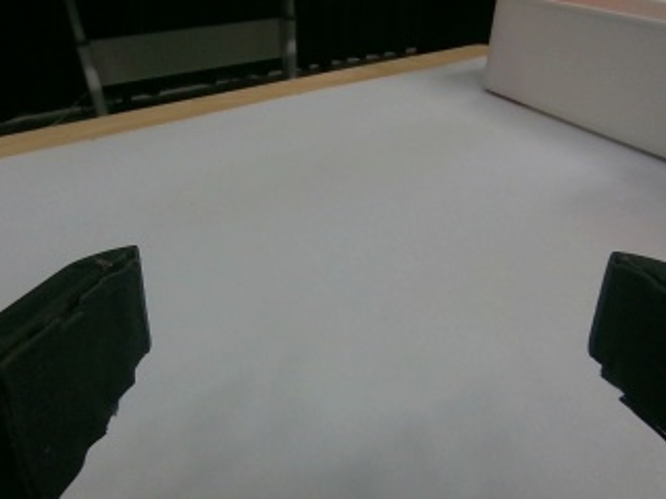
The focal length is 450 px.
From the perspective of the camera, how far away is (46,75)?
5.110 feet

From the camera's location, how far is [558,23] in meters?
0.388

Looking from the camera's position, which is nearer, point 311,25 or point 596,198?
point 596,198

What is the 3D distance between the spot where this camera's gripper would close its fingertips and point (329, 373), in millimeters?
95

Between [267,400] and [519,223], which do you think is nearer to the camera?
[267,400]

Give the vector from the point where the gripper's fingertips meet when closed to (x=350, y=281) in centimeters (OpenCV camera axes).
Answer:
(0.1, 1.0, 12.9)

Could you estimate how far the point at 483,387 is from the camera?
193 millimetres

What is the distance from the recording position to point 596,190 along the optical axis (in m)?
0.326

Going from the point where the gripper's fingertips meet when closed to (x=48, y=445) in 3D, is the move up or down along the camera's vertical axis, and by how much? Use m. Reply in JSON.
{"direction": "down", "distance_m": 0.020}

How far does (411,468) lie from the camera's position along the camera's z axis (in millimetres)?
165

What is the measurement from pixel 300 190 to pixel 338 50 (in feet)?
7.952

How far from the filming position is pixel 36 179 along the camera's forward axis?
31.4 cm

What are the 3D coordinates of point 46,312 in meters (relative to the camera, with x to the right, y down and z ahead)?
(-0.042, 0.009, 0.065)

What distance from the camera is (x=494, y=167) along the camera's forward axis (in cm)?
34.8

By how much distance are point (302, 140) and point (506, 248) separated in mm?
190

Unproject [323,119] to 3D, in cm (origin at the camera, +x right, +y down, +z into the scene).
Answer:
(-0.9, -11.8, 41.1)

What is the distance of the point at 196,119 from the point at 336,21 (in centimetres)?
226.1

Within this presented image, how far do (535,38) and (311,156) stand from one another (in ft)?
0.790

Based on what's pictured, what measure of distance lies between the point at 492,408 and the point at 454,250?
0.103 metres

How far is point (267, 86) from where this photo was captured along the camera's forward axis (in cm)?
53.3

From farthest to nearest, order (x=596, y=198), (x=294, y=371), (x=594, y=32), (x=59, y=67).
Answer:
(x=59, y=67) > (x=594, y=32) > (x=596, y=198) > (x=294, y=371)

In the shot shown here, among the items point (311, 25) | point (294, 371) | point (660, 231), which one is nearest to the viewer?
point (294, 371)

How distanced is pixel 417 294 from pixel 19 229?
9.38 inches

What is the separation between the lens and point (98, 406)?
7.4 centimetres

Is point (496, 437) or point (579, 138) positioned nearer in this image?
point (496, 437)

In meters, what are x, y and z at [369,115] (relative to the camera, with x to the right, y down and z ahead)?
(0.034, -0.125, 0.422)

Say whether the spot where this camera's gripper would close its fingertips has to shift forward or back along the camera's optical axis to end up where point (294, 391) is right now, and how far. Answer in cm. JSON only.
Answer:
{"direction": "forward", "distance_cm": 7.5}
